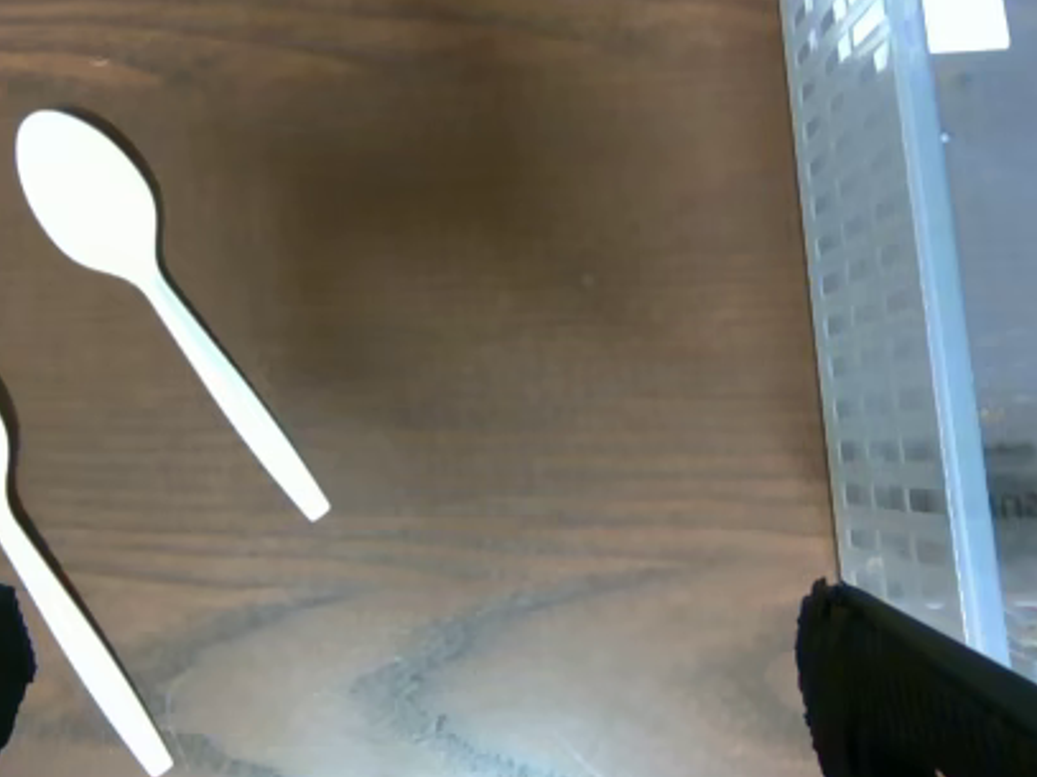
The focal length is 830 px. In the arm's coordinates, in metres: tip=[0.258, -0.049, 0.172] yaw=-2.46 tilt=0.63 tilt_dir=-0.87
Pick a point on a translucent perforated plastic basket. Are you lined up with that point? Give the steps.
Translucent perforated plastic basket: at (1002, 141)
Where the gripper would land if lowered straight down: (404, 532)
Gap right in the picture ~ 0.209 m
Gap up in the picture ~ 0.137 m
Picture right, in the arm's axes = (cos(yaw), sin(yaw)) = (cos(-2.46), sin(-2.46)) = (-0.777, -0.630)
Picture up, in the arm's axes = (-sin(yaw), cos(yaw)) = (0.630, -0.777)
Move = gap right * picture right + gap up * picture up = 0.209 * (-0.777, -0.630) + 0.137 * (0.630, -0.777) = (-0.076, -0.238) m
Goal = tip + move = (0.258, -0.049) + (-0.076, -0.238) = (0.182, -0.287) m
Length of the move = sqrt((-0.076)**2 + (-0.238)**2) = 0.250 m
Lined up (within 0.02 m)? 0.250 >= 0.02, so no
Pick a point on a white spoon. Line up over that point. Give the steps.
White spoon: at (85, 187)
Where the gripper would land if lowered straight down: (404, 532)
Gap right in the picture ~ -0.115 m
Gap up in the picture ~ 0.119 m
Picture right, in the arm's axes = (cos(yaw), sin(yaw)) = (cos(-2.46), sin(-2.46)) = (-0.777, -0.630)
Picture up, in the arm's axes = (-sin(yaw), cos(yaw)) = (0.630, -0.777)
Move = gap right * picture right + gap up * picture up = -0.115 * (-0.777, -0.630) + 0.119 * (0.630, -0.777) = (0.164, -0.020) m
Goal = tip + move = (0.258, -0.049) + (0.164, -0.020) = (0.422, -0.069) m
Length of the move = sqrt(0.164**2 + (-0.020)**2) = 0.165 m
Lined up before moving (within 0.02 m)? 0.165 >= 0.02, so no
